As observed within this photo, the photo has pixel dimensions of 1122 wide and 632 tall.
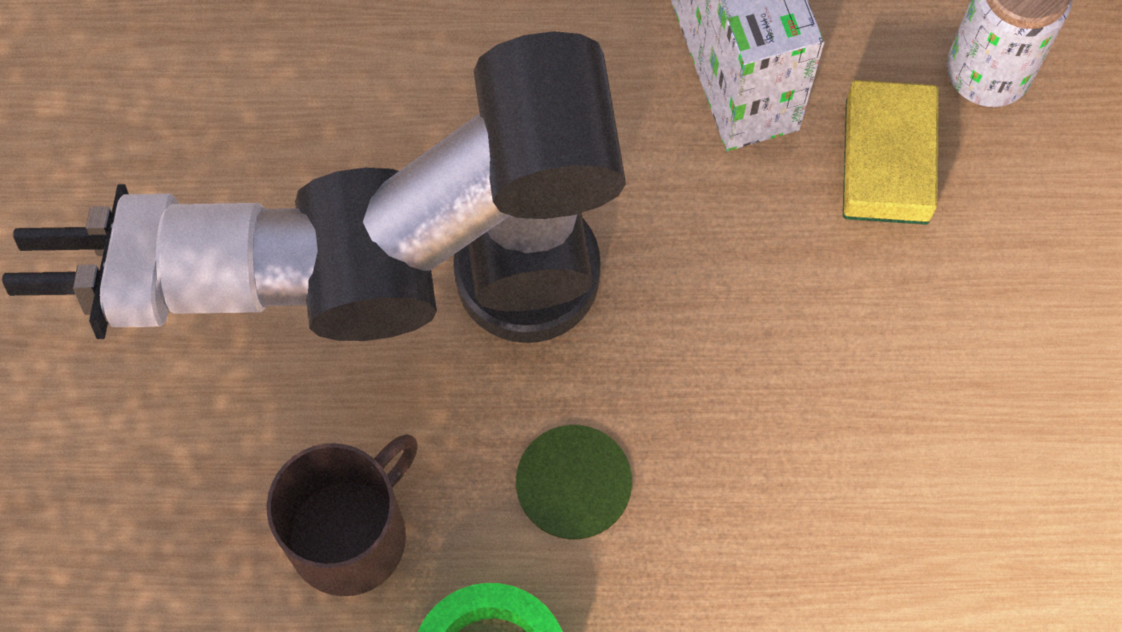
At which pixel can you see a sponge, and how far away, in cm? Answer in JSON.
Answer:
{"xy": [890, 152], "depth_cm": 151.4}

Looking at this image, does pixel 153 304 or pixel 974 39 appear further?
pixel 974 39

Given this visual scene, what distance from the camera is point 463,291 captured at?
1.481 metres

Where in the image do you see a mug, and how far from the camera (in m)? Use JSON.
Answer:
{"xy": [341, 515], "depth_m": 1.456}

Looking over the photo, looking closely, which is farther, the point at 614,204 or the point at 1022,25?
the point at 614,204

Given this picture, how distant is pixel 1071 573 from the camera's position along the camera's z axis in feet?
4.742

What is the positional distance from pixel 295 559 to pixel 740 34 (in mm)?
492

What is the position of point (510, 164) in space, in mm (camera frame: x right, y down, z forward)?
(-32, -95, 1217)

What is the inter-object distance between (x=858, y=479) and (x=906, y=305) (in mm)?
145

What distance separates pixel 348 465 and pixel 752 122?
0.412 metres

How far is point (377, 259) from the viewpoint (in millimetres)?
1278

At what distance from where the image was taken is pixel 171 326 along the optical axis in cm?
150.7

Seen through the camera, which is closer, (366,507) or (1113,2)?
(366,507)

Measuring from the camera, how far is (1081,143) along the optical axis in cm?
155.6

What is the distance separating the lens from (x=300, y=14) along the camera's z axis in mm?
1593

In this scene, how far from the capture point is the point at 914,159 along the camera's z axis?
151.3cm

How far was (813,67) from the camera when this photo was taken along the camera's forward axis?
4.752 ft

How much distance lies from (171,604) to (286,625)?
88 millimetres

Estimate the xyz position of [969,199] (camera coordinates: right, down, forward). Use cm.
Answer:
(32.4, -9.3, 154.1)
